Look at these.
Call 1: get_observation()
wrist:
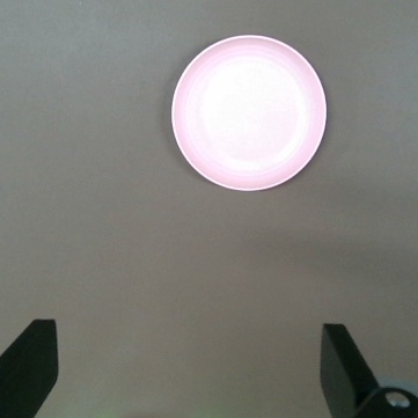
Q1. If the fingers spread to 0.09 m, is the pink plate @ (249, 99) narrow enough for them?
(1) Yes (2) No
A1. 2

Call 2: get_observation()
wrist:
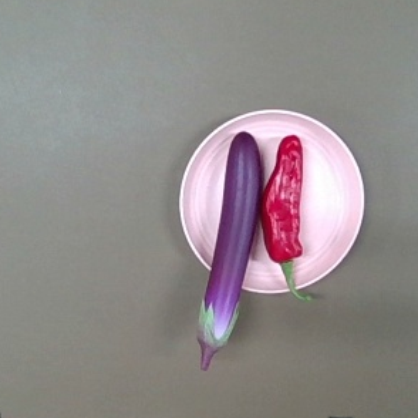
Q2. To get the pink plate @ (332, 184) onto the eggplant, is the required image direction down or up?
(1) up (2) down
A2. 2

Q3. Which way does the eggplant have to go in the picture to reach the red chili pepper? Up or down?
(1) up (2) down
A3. 1

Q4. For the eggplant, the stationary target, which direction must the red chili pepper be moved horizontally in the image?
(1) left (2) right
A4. 1

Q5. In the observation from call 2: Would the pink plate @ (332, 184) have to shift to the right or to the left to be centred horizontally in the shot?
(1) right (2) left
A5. 2

